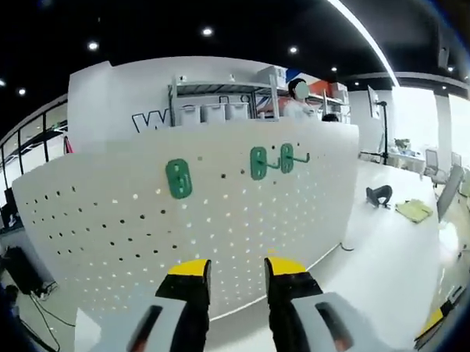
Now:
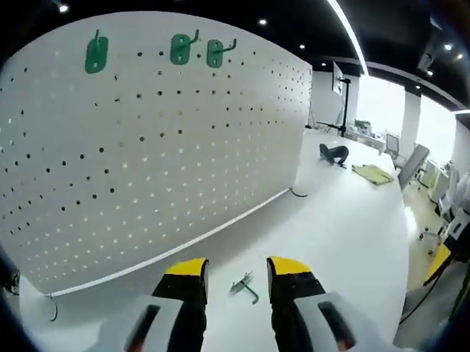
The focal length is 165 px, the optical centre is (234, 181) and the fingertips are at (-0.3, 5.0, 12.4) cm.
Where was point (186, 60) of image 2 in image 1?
[264, 173]
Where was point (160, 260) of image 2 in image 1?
[221, 316]
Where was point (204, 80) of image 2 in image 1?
[277, 186]
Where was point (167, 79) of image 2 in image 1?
[247, 193]
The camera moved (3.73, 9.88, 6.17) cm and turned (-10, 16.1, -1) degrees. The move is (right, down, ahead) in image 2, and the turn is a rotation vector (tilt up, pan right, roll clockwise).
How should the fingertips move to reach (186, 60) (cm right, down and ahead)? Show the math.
In image 1: (264, 173)
Lens distortion: too large to triangulate
Depth by eye ≈ 15.7 cm
Right of the camera ≈ -5.9 cm
Down from the camera ≈ -14.9 cm
From the fingertips = (right, down, depth) − fingertips = (-5.9, -14.9, 15.7) − (-0.3, 5.0, 12.4) = (-5.6, -19.9, 3.3) cm
Between the fingers? no
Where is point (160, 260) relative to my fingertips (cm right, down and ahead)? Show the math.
In image 1: (221, 316)
Lens distortion: too large to triangulate
Depth by eye ≈ 24.5 cm
Right of the camera ≈ -13.0 cm
Down from the camera ≈ 13.7 cm
From the fingertips = (right, down, depth) − fingertips = (-13.0, 13.7, 24.5) − (-0.3, 5.0, 12.4) = (-12.7, 8.7, 12.1) cm
Between the fingers? no
